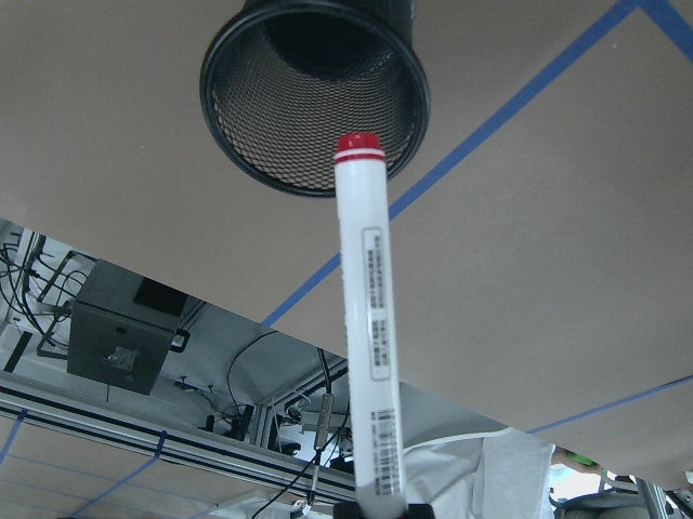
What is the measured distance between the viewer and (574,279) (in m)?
0.412

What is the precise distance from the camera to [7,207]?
14.45 inches

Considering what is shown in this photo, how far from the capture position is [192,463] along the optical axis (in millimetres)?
787

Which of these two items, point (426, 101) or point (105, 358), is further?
point (105, 358)

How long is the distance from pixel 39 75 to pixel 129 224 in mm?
118

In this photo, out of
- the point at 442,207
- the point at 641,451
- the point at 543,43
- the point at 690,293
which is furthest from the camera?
the point at 641,451

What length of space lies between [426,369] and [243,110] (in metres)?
0.363

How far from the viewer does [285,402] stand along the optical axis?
4.780ft

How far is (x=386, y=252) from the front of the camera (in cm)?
13.7

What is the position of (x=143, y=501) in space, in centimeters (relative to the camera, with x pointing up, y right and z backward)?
(-44.1, -37.3, -92.1)

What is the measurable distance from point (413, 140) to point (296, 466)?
79.7 cm

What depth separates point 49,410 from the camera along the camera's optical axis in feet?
2.305

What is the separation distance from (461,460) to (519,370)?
0.328 meters

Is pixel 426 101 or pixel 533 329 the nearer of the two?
pixel 426 101

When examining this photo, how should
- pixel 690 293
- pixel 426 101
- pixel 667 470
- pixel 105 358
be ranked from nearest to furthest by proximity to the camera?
pixel 426 101, pixel 690 293, pixel 667 470, pixel 105 358

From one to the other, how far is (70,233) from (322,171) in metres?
0.247

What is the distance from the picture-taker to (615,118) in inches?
12.07

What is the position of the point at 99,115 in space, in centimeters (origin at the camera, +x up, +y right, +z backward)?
(9.1, -15.3, -31.1)

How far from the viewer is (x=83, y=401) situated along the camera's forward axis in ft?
2.399

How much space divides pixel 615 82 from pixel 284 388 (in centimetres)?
126.5

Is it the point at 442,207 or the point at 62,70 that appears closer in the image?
the point at 62,70

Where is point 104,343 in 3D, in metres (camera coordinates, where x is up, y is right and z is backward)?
(-0.172, -0.508, -1.054)

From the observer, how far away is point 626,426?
60.5cm
